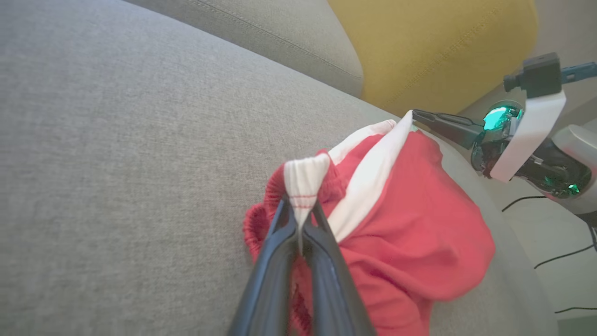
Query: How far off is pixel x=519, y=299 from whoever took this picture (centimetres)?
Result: 30.0
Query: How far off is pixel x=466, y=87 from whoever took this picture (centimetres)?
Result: 58.3
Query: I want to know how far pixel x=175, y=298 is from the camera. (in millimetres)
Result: 91
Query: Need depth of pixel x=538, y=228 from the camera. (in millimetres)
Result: 714
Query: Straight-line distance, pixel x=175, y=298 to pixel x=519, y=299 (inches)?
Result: 17.1
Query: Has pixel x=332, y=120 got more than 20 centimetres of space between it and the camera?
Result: Yes.
